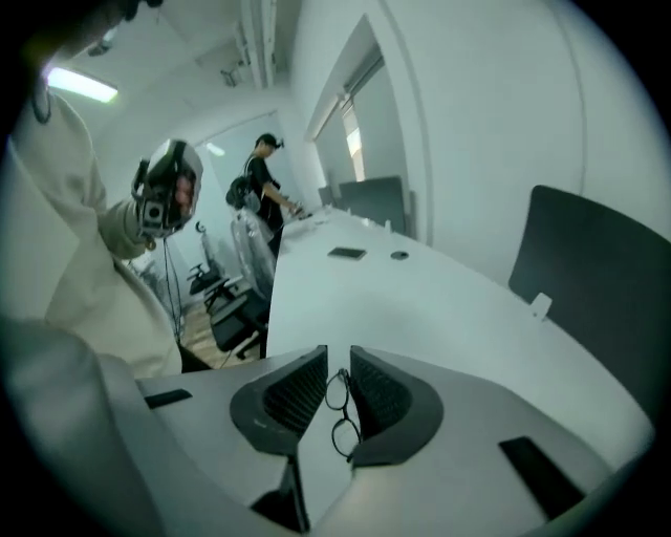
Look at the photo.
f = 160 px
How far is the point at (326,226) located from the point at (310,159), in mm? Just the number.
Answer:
1702
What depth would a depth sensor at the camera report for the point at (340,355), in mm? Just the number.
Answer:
297
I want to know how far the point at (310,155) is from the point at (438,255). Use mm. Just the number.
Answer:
2418
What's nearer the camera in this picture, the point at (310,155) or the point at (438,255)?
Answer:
point at (438,255)
